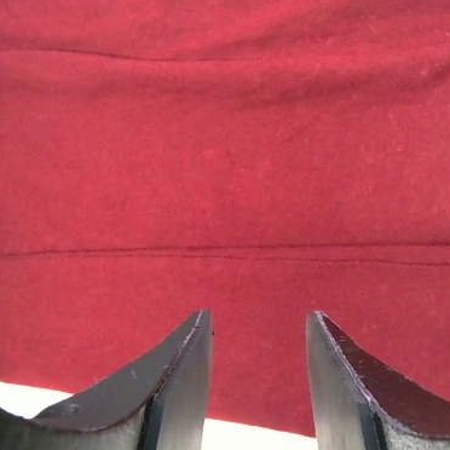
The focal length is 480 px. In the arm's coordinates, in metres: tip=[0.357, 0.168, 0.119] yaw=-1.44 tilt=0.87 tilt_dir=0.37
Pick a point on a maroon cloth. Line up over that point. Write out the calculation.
Maroon cloth: at (111, 151)
Spot straight below the gripper: (313, 292)
Error right in the image ≈ -0.117 m
Error up in the image ≈ 0.078 m
Image right, in the arm's axes = (cos(yaw), sin(yaw)) = (cos(-1.44), sin(-1.44)) = (0.130, -0.991)
Image up, in the arm's axes = (-sin(yaw), cos(yaw)) = (0.991, 0.130)
Move = error right × image right + error up × image up = -0.117 × (0.130, -0.991) + 0.078 × (0.991, 0.130) = (0.062, 0.126) m
Target = tip + move = (0.357, 0.168) + (0.062, 0.126) = (0.419, 0.294) m
Distance to move = √(0.062² + 0.126²) = 0.140 m
Already lined up (within 0.02 m)? 0.140 ≥ 0.02, so no
